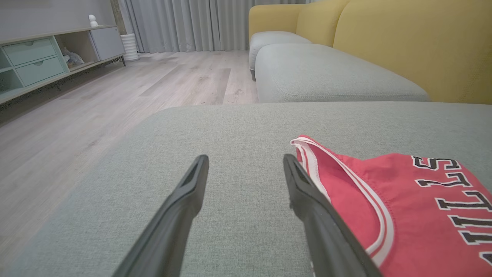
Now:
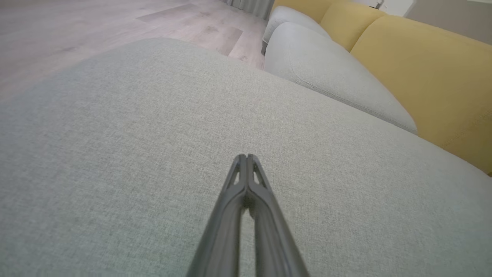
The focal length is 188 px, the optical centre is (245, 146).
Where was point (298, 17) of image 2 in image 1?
[273, 36]
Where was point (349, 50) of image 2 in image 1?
[332, 45]
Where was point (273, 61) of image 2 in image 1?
[262, 87]
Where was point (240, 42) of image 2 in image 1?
[230, 79]
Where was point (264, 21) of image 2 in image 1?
[246, 51]
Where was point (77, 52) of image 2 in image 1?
[101, 143]
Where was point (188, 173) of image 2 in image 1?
[199, 227]
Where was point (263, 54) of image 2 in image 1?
[254, 81]
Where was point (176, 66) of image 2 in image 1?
[173, 134]
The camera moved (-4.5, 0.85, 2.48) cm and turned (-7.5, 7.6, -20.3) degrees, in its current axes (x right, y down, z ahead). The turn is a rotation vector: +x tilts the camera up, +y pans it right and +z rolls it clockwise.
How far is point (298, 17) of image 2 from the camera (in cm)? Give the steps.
In image 1: (273, 36)
Lens distortion: small
With the camera's turn undone = (273, 36) rotated by (7.5, -7.6, 20.3) degrees = (293, 18)
Disparity in x = 293 - 298 = -5 px, too small to triangulate
Depth: about 186.0 cm
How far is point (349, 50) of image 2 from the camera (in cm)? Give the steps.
In image 1: (332, 45)
Lens distortion: small
With the camera's turn undone = (332, 45) rotated by (7.5, -7.6, 20.3) degrees = (342, 53)
Disparity in x = 342 - 349 = -7 px, too small to triangulate
Depth: about 150.8 cm
